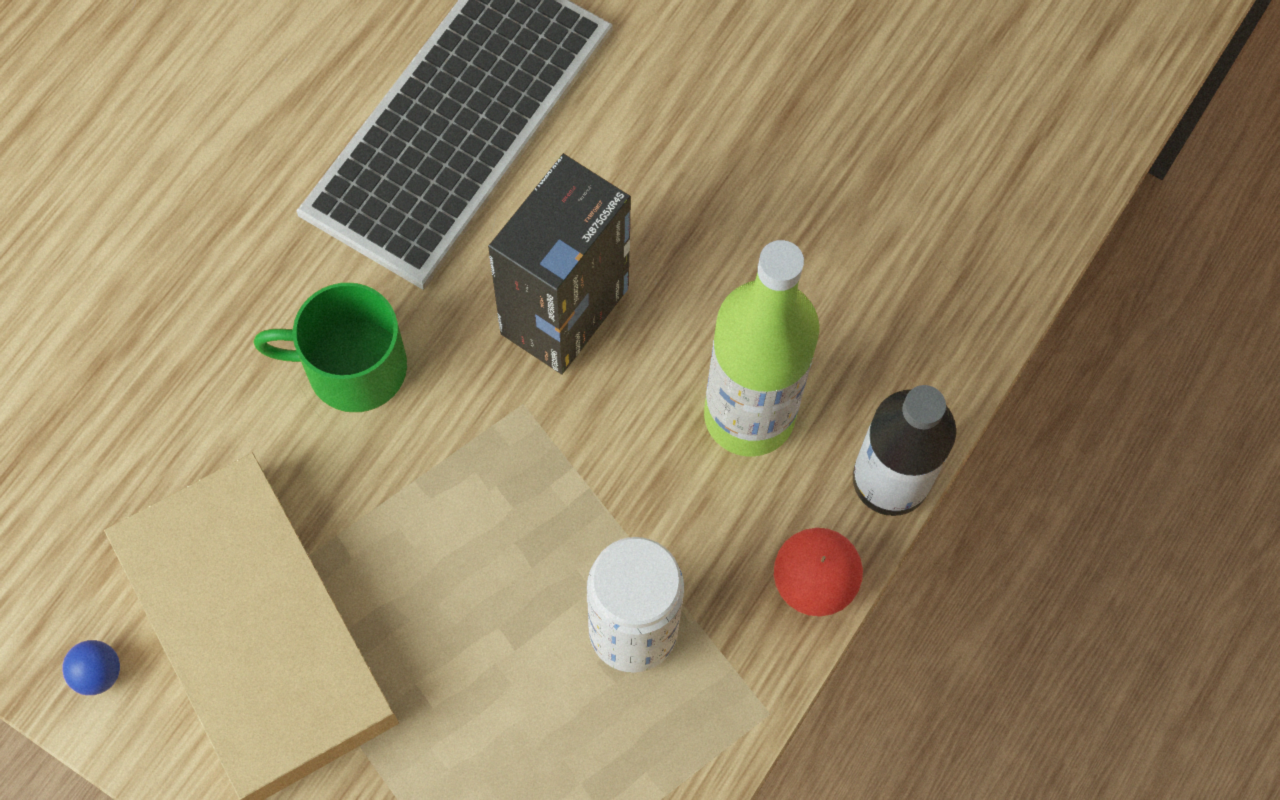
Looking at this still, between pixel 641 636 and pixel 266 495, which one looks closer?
pixel 641 636

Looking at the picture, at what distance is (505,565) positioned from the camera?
1.49 meters

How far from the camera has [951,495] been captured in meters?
2.27

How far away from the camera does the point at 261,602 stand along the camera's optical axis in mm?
1436

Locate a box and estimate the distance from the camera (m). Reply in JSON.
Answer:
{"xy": [250, 629], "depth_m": 1.428}

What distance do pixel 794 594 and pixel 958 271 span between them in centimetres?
33.8

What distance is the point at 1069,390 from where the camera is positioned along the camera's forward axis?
232.3 cm

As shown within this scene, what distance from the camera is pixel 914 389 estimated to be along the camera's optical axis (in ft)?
4.48

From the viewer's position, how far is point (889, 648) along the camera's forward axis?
2204mm

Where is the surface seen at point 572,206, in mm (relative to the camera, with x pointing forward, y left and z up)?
(1413, 51, 147)

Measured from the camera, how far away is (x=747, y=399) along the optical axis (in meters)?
1.41

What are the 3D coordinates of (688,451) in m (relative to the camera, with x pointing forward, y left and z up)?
(1.530, -0.040, -0.042)

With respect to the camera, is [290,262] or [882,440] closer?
[882,440]

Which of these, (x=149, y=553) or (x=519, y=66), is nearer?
(x=149, y=553)

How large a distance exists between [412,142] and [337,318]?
0.575 feet

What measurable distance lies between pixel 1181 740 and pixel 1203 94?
0.77 m

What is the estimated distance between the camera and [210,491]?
1.47 m

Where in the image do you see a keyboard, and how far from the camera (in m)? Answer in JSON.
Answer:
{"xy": [452, 130], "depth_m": 1.612}

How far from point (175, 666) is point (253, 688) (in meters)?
0.06
